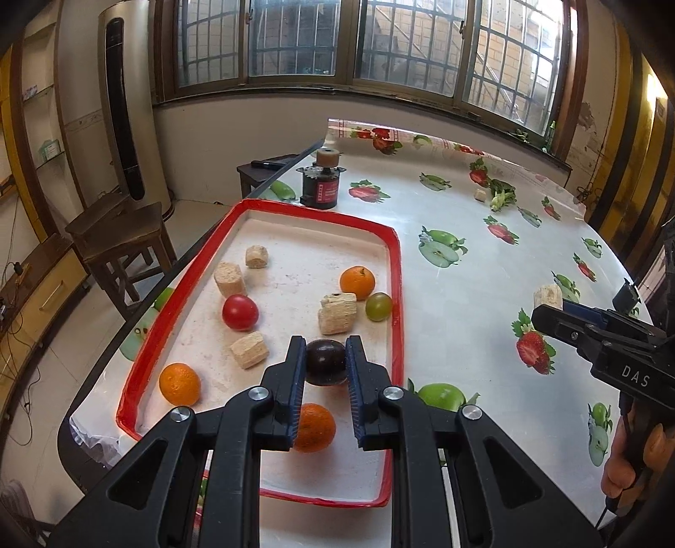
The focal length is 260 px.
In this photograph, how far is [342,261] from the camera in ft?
0.991

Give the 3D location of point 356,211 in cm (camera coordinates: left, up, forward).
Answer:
(-5.1, 10.3, 40.0)

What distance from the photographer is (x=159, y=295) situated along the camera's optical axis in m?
0.224

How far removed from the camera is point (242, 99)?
1242 mm

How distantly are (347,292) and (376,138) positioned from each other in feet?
1.412

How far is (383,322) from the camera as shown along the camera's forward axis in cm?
24.8

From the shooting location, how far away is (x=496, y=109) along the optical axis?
3.408 ft

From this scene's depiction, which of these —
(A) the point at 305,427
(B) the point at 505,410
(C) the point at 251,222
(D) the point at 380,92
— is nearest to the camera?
(A) the point at 305,427

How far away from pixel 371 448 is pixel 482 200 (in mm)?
579

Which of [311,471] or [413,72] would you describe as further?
[413,72]

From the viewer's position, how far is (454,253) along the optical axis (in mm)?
339

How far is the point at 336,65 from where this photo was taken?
1090 millimetres

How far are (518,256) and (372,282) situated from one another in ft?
0.990

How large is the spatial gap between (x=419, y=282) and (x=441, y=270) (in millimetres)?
44

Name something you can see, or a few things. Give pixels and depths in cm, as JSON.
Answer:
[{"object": "larger chunk", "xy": [336, 312], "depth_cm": 21.6}, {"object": "green grape", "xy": [379, 307], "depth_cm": 23.8}, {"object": "red tray", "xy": [397, 295], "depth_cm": 24.7}, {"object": "table", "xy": [485, 270], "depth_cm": 31.9}, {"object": "orange", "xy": [179, 384], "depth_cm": 15.7}, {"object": "red tomato", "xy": [239, 312], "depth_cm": 21.0}]

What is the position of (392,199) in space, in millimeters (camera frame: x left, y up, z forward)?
(-121, 138, 438)

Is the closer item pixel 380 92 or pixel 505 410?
pixel 505 410

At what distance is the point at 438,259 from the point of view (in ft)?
1.075
